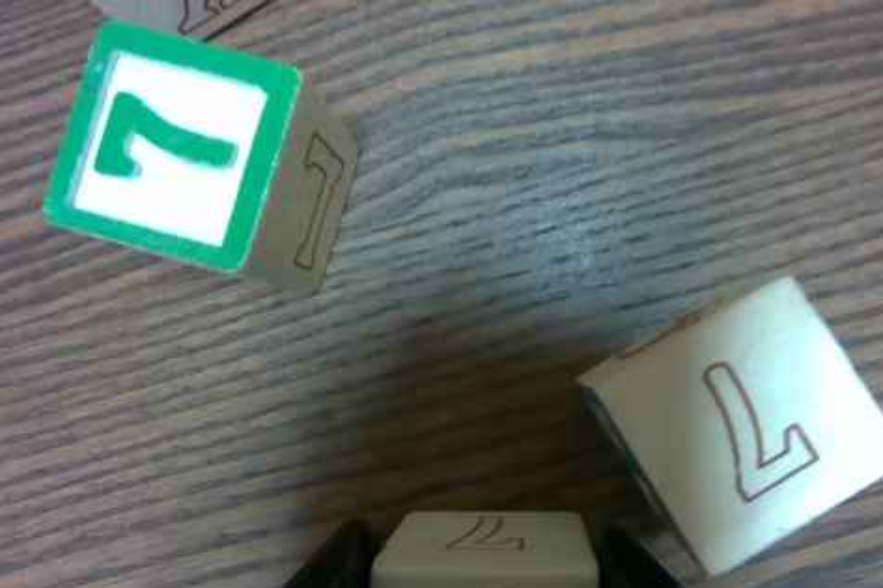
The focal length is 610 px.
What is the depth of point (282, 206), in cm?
8.6
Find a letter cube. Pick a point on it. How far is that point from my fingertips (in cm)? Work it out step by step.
Where the fingertips would meet: pixel (498, 555), depth ≈ 9.5 cm
Letter cube: pixel (743, 420), depth ≈ 7.6 cm
Forward = object depth - fingertip depth = 7.6 - 9.5 = -1.9 cm
Right of the fingertips ≈ 3.1 cm
Down from the fingertips ≈ -2.4 cm
Total distance = sqrt(forward^2 + right^2 + down^2) = sqrt((-1.9)^2 + 3.1^2 + (-2.4)^2) = 4.4 cm
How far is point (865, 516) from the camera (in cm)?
10.5
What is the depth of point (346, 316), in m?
0.109
